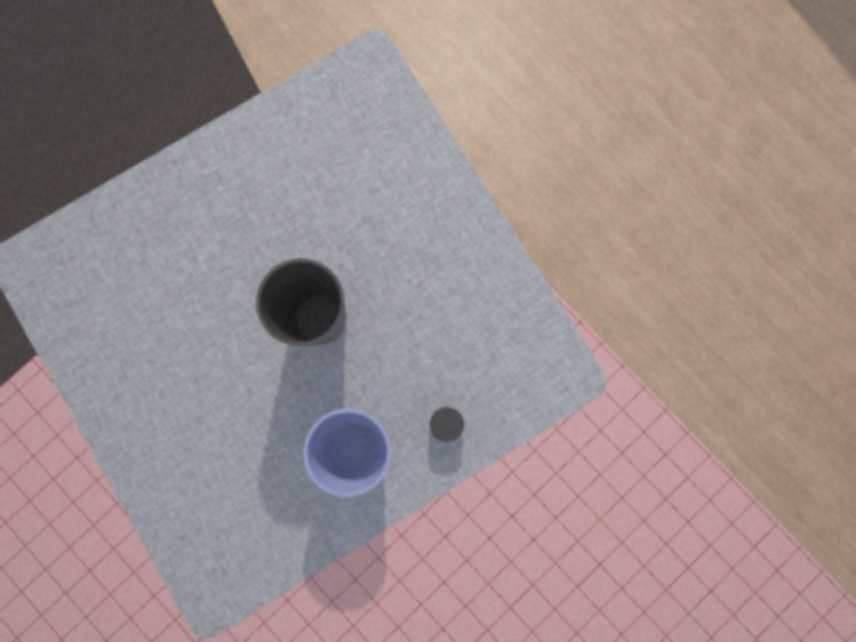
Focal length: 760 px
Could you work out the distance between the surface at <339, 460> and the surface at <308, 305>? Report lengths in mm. 148 mm
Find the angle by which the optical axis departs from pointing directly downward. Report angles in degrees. 7°
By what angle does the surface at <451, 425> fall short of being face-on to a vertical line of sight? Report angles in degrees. 0°
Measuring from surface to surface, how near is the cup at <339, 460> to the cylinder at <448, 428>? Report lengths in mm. 42 mm
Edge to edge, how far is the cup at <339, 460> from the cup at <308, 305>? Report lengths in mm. 58 mm
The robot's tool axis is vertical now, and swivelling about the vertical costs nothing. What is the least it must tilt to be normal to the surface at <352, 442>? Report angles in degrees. 0°
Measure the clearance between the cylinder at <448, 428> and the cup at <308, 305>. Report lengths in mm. 112 mm
